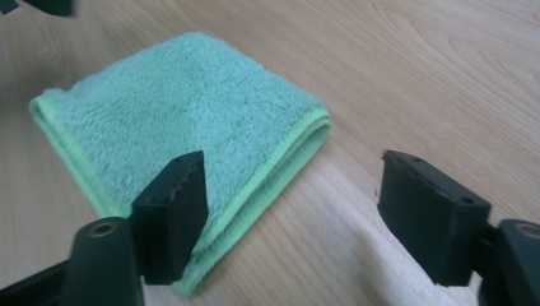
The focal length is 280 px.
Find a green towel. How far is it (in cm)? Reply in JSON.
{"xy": [186, 98], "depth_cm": 17.0}
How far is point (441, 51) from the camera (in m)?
0.182
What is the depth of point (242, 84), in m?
0.166
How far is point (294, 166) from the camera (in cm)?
15.0
